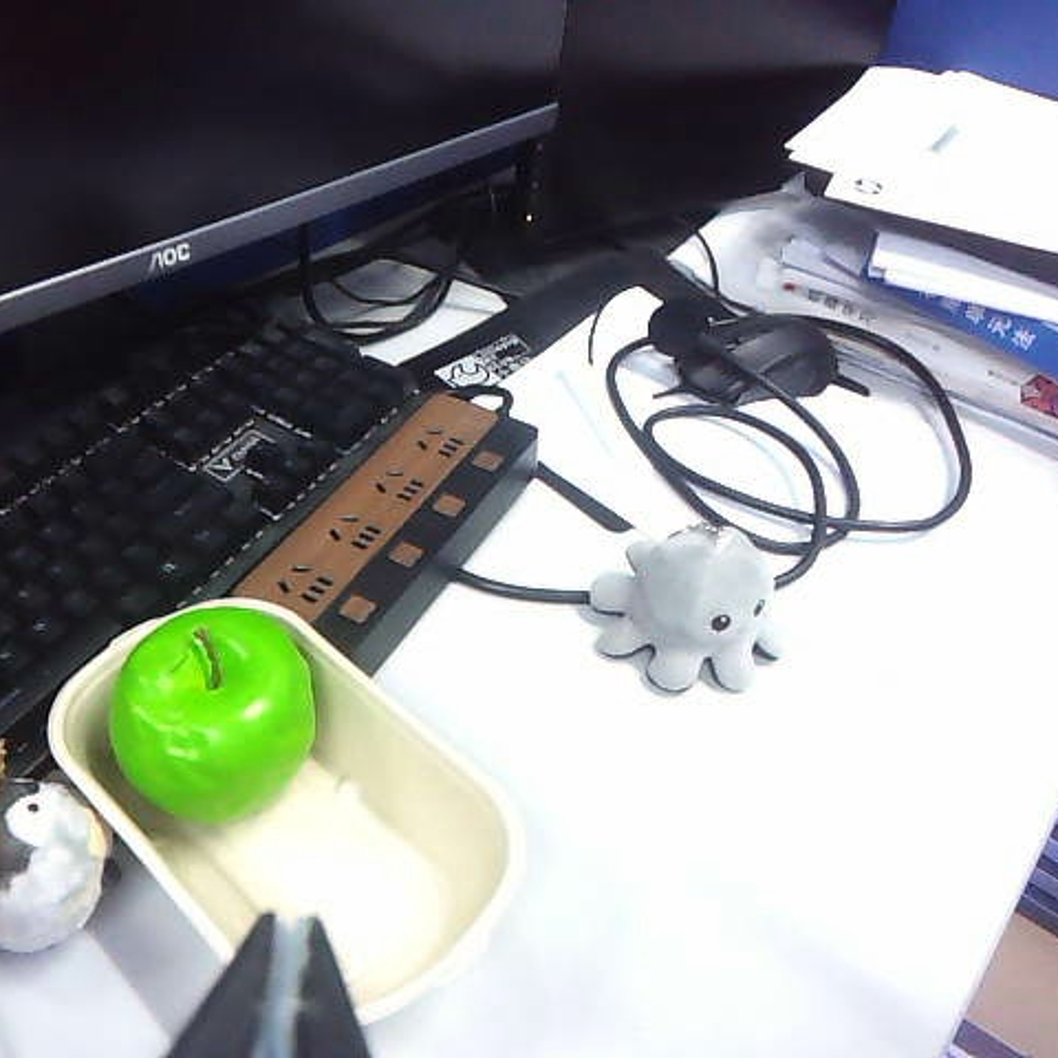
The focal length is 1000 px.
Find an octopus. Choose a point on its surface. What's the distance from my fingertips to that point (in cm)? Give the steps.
Where the fingertips would meet: pixel (289, 932), depth ≈ 9.5 cm
Octopus: pixel (688, 607), depth ≈ 45.6 cm
Ahead = object depth − fingertip depth = 45.6 − 9.5 = 36.1 cm
Right of the fingertips ≈ 14.7 cm
Down from the fingertips ≈ -0.4 cm
Distance = √(ahead² + right² + down²) = √(36.1² + 14.7² + (-0.4)²) = 39.0 cm
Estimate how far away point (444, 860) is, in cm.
39.1
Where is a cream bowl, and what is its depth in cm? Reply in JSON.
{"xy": [479, 871], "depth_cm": 36.8}
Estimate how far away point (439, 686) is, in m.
0.469
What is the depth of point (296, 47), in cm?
48.2
